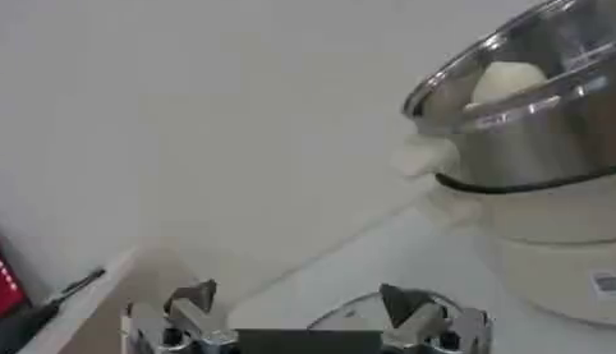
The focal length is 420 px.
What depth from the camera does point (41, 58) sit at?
2.204 ft

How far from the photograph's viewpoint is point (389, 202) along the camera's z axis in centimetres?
76.1

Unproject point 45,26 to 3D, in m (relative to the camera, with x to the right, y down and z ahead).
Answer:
(-0.428, -0.246, 0.659)

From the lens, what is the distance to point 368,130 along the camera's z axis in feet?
2.373

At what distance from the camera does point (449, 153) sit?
0.343 meters

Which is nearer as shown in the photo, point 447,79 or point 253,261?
point 447,79

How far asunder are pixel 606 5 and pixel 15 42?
0.816 metres

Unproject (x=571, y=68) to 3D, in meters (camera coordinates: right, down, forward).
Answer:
(0.291, -0.120, 0.488)

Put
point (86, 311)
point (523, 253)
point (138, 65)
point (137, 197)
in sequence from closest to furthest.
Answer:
point (523, 253) < point (86, 311) < point (138, 65) < point (137, 197)

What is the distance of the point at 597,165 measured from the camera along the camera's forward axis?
27.8 cm

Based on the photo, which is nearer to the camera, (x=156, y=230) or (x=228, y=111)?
(x=228, y=111)

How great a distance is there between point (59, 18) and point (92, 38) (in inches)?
2.38

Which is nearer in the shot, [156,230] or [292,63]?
[292,63]

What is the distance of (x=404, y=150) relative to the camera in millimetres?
383

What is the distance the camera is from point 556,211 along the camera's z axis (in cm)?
31.2

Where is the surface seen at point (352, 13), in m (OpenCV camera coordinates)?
(0.068, -0.255, 0.670)

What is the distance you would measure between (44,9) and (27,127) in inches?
7.86

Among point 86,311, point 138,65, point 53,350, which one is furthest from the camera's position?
point 138,65

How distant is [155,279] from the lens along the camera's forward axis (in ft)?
2.593

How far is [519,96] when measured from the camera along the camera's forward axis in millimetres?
281

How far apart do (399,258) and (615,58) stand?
0.429 meters

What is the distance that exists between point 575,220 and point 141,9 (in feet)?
2.118

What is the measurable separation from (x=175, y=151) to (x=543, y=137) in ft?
1.912
